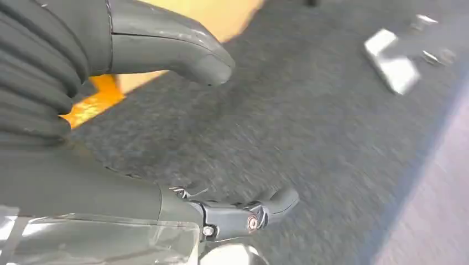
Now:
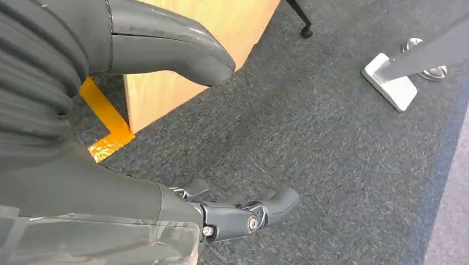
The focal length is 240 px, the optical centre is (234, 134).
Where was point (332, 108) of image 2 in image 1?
[327, 84]
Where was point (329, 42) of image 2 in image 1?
[336, 14]
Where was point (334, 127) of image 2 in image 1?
[327, 105]
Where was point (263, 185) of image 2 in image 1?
[249, 155]
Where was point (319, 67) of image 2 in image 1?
[321, 40]
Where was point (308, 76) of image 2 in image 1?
[308, 49]
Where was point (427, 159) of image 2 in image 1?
[413, 144]
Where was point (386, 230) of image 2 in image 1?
[362, 206]
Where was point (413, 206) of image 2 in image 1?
[391, 186]
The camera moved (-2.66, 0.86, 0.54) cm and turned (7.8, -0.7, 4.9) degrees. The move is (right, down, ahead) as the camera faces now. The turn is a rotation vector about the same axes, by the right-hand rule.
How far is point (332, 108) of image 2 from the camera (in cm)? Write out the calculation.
Match in image 1: (327, 84)
Lens distortion: small
Without the rotation = (327, 84) rotated by (-7.8, 0.7, -4.9) degrees = (325, 109)
Shift in x = 325 - 332 = -7 px, too small to triangulate
Depth by eye ≈ 121.5 cm
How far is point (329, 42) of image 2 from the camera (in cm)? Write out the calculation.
Match in image 1: (336, 14)
Lens distortion: small
Without the rotation = (336, 14) rotated by (-7.8, 0.7, -4.9) degrees = (325, 44)
Shift in x = 325 - 329 = -4 px, too small to triangulate
Depth by eye ≈ 144.1 cm
